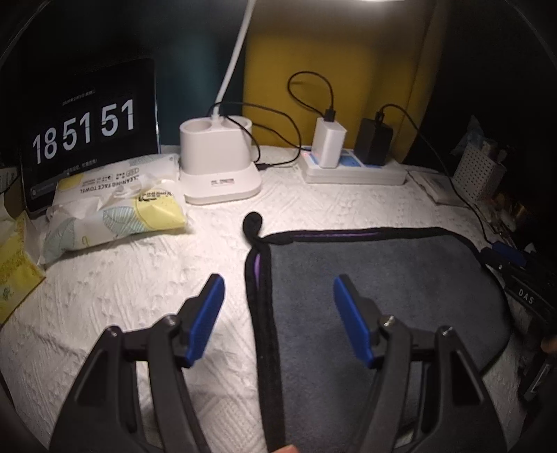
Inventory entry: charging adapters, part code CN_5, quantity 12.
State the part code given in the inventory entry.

The part code is CN_5.

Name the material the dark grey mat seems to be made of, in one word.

Fabric

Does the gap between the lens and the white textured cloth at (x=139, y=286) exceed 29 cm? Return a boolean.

False

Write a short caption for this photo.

A two-fingered gripper hovers over a lamp-lit table with a dark mat on it.

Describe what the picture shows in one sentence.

Two black gripper fingers with blue pads reach over a white-covered table holding a dark grey mat, a pack of face towels, a digital clock display, a white lamp base and a power strip with chargers plugged in.

